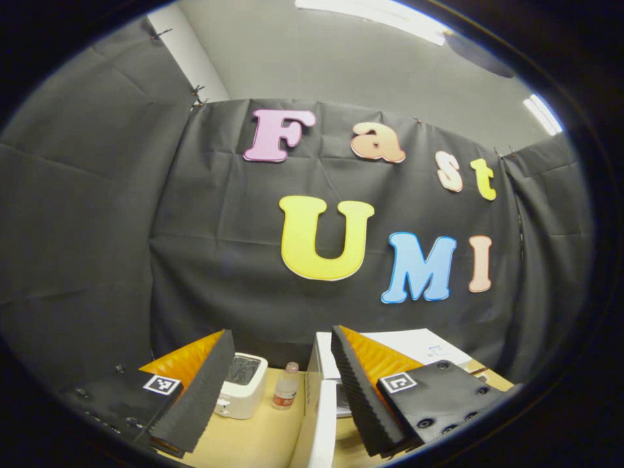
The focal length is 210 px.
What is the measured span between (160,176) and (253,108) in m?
0.580

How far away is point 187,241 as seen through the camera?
2.189ft

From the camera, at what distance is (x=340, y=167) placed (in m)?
0.817

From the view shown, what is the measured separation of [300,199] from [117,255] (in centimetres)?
70.9

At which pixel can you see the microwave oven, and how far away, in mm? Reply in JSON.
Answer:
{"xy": [405, 344], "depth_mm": 522}

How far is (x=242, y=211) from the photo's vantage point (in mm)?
730

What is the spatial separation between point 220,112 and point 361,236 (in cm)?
93.3

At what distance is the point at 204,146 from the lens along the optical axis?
75.8 centimetres

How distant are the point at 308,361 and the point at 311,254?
0.495 meters

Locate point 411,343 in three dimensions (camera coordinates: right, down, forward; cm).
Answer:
(33.5, 39.0, 52.8)

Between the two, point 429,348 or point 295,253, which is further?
point 295,253

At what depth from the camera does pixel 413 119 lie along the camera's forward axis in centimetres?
89.9

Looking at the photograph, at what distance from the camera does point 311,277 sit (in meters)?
0.710

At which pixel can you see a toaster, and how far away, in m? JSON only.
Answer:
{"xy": [240, 393], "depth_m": 0.326}

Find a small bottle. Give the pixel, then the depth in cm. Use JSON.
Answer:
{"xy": [285, 387], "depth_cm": 40.5}

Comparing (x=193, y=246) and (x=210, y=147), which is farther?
(x=210, y=147)

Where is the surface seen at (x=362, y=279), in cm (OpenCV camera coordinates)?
(19.1, 18.9, 74.5)

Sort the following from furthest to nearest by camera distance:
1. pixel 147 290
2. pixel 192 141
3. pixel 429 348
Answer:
1. pixel 192 141
2. pixel 147 290
3. pixel 429 348

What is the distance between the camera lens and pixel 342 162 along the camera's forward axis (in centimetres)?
82.0

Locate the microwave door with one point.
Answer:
[321,423]

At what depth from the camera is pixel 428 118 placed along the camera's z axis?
1.886 m
